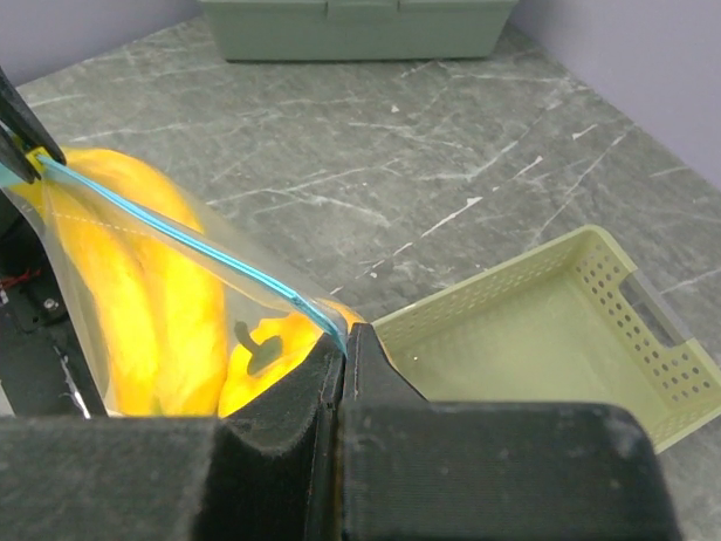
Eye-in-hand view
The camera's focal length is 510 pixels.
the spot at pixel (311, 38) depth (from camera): 69 cm
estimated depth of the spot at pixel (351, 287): 57 cm
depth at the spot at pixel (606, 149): 68 cm
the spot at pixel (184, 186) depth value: 63 cm
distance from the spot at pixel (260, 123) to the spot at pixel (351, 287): 27 cm
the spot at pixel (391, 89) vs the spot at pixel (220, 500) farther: The spot at pixel (391, 89)
